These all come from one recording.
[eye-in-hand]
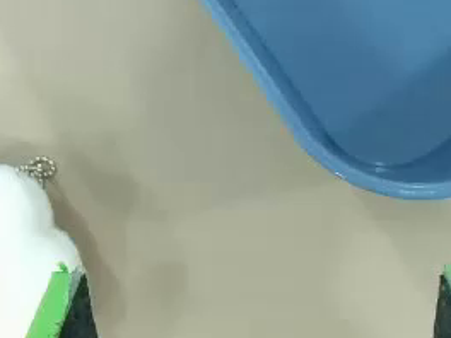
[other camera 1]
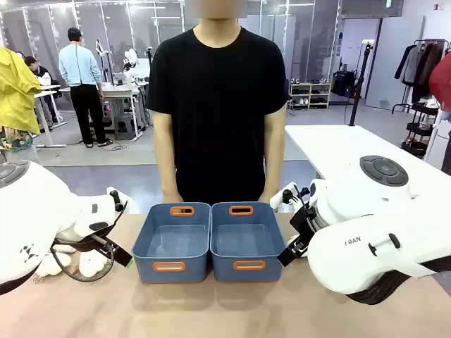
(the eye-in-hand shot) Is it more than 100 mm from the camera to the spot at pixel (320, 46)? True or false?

True.

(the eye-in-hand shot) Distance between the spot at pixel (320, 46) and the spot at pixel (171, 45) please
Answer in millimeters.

About 63 mm, straight-line.

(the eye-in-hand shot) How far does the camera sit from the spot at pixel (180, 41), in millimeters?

Its depth is about 257 mm.

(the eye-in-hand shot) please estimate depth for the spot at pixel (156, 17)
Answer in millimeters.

I'd say 259 mm.

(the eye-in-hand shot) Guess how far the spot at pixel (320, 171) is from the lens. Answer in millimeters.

Depth: 245 mm.

